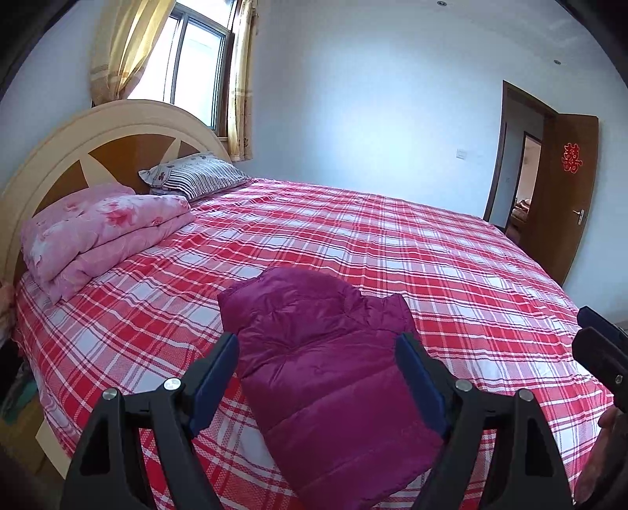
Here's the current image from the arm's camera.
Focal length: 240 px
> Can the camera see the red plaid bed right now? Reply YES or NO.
YES
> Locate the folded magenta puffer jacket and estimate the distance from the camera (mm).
326,377, 199mm
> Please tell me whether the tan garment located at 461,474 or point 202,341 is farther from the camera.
This image doesn't seem to have a tan garment in it.
